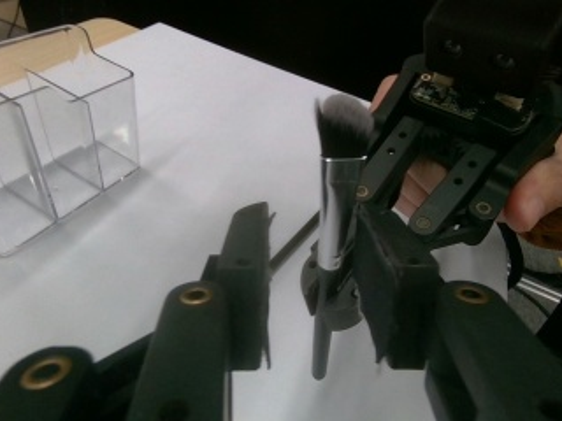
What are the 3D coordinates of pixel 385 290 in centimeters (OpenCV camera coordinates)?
(2.1, 1.6, 7.8)

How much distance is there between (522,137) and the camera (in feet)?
0.49

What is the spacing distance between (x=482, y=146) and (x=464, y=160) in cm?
1.1

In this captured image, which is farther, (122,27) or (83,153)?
(122,27)

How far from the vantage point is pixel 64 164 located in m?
0.25

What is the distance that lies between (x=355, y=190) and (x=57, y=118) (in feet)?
0.70

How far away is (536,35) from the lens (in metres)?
0.12

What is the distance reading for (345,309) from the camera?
129 mm

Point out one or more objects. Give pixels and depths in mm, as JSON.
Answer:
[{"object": "brush", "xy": [329, 234], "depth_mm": 90}, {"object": "organizer", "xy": [16, 132], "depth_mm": 206}]

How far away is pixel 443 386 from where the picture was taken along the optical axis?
69mm

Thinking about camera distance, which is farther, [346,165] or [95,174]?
[95,174]

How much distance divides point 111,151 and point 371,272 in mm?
251

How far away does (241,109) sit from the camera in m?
0.42

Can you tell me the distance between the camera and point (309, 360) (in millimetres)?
234

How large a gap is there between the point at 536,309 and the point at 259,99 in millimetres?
1199

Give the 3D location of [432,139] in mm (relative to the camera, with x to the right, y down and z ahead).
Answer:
(66, -31, 167)

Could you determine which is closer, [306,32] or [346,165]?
[346,165]

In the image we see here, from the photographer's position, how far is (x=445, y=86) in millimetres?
162
